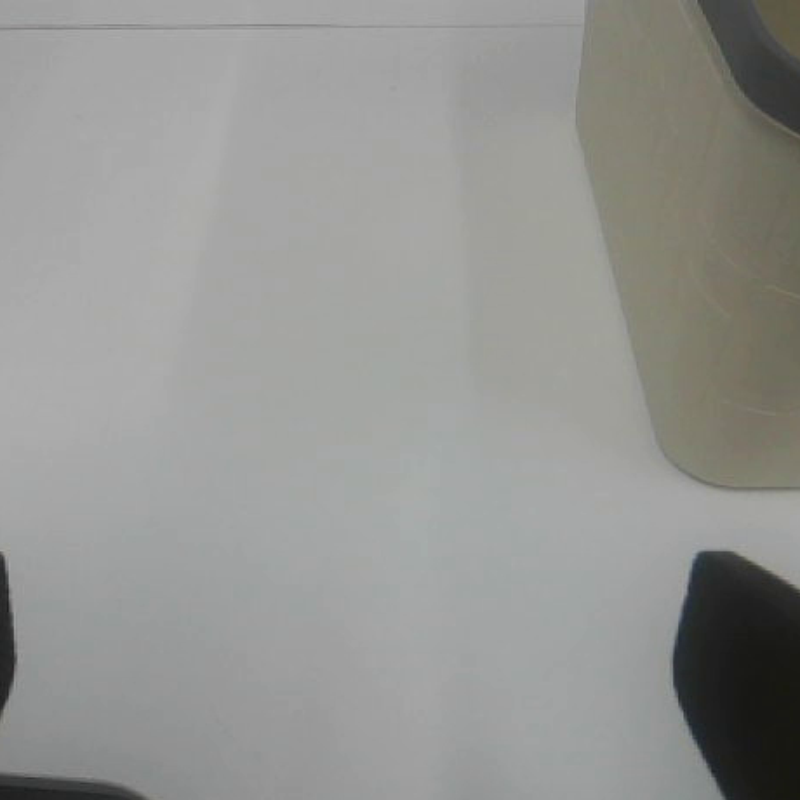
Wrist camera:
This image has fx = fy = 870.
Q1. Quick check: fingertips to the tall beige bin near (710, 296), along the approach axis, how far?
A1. approx. 22.2 centimetres

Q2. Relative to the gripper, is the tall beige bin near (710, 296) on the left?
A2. no

